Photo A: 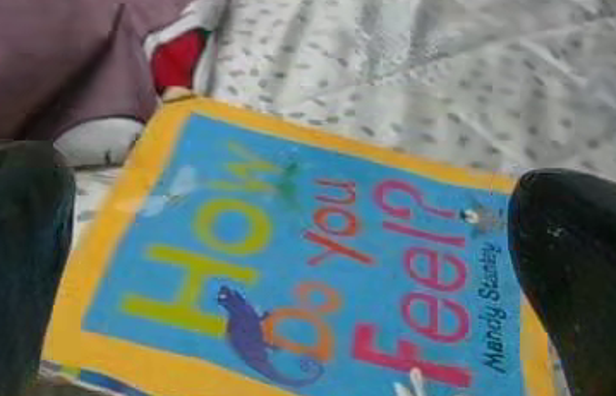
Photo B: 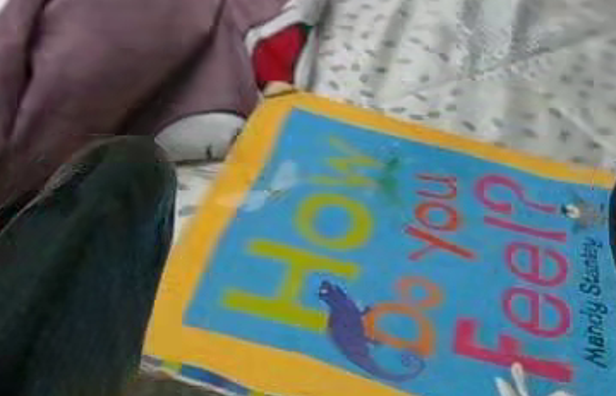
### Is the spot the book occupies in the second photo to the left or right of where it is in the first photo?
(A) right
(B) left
A

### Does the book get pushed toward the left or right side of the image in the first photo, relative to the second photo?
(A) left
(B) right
A

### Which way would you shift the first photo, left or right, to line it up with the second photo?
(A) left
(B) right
B

